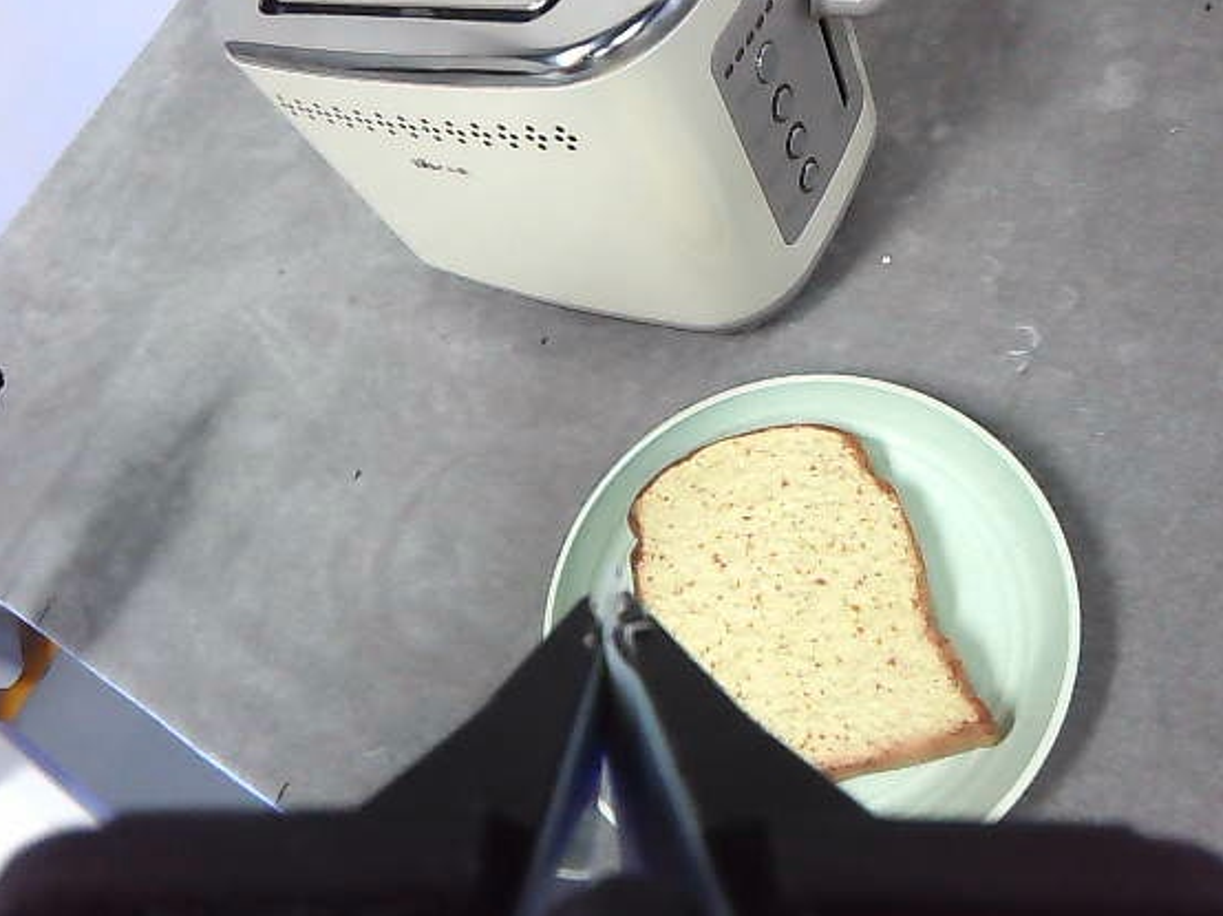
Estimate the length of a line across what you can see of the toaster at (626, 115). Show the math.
Actual size ≈ 26.7 cm
Edges: (285, 115), (873, 115)
Size in the image = 873 − 285 = 588 px
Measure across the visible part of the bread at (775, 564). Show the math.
Actual size ≈ 14.6 cm
Edges: (722, 439), (864, 772)
Size in the image = √((864 − 722)² + (772 − 439)²) = 362 px
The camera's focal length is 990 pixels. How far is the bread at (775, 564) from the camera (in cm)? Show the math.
Distance from the camera = focal length × actual size / size in the image = 990 × 14.6 / 362 = 39.9 cm
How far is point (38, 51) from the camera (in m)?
1.370
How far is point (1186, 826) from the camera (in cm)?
31.5
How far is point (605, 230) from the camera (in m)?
0.413
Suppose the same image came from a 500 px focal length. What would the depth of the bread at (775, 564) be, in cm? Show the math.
Distance from the camera = focal length × actual size / size in the image = 500 × 14.6 / 362 = 20.2 cm
